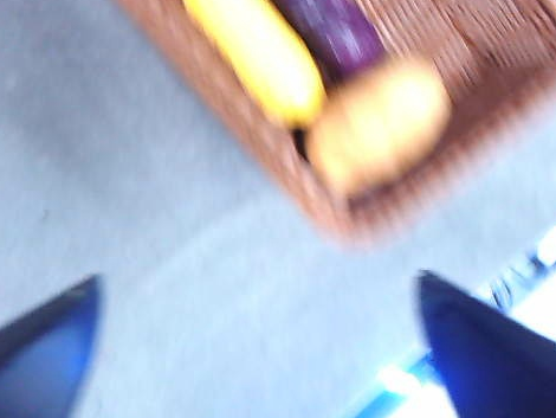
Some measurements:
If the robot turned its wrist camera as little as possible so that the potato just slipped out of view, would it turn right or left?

left

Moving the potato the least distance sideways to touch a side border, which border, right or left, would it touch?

right

